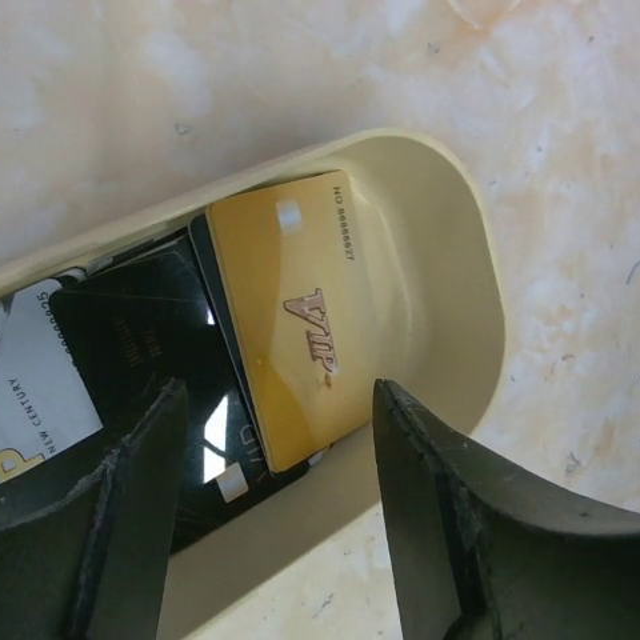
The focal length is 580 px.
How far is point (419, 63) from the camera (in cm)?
20.4
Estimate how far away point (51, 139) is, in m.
0.154
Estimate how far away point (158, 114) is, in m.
0.166
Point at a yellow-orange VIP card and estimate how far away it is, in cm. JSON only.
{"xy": [283, 227], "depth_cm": 17.3}
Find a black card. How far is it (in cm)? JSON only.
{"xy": [134, 314], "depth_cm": 15.8}
